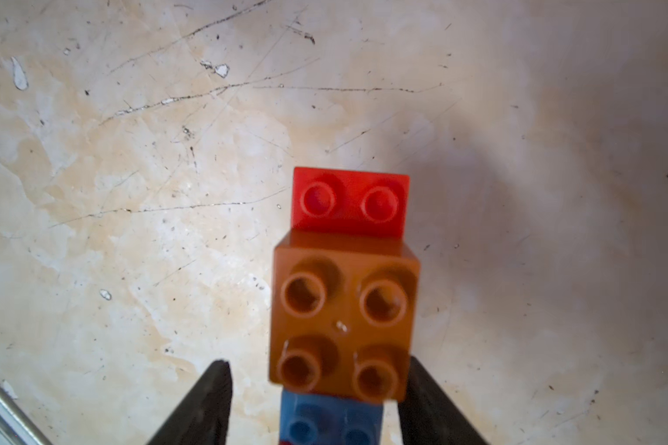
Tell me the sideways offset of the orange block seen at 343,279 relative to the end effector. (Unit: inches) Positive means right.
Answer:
0.3
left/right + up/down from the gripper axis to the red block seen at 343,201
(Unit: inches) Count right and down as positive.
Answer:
(0.3, -2.2)
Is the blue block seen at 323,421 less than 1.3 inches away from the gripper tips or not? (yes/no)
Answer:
Yes
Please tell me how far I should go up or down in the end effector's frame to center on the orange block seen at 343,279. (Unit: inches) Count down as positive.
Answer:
-1.8
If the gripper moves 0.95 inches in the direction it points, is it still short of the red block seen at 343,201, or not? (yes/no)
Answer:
No
